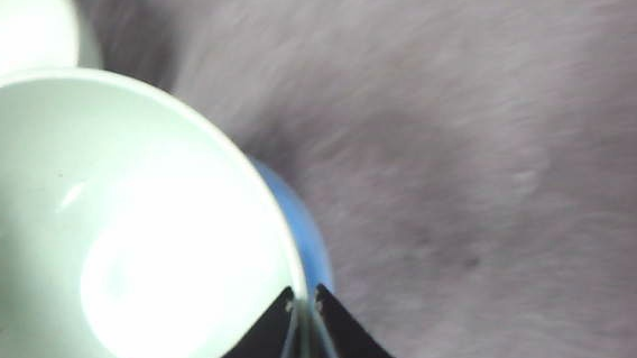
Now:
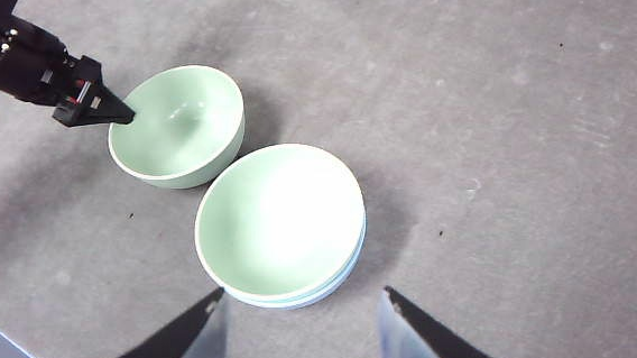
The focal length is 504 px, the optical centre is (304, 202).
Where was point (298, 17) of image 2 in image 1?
out of view
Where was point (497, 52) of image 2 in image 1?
out of view
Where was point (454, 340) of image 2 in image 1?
on the gripper
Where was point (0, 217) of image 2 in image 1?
out of view
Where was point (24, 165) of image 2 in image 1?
out of view
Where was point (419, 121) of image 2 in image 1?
[425, 30]
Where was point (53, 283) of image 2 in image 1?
out of view
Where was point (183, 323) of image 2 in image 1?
on the gripper
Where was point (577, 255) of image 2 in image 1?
out of view
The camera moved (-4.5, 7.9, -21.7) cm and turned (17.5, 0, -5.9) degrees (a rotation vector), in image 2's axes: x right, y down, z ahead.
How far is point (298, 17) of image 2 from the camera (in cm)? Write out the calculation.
In image 1: out of view, so can't triangulate
Estimated depth ≈ 60.0 cm
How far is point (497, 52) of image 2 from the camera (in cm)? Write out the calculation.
In image 1: out of view, so can't triangulate
Estimated depth ≈ 51.2 cm
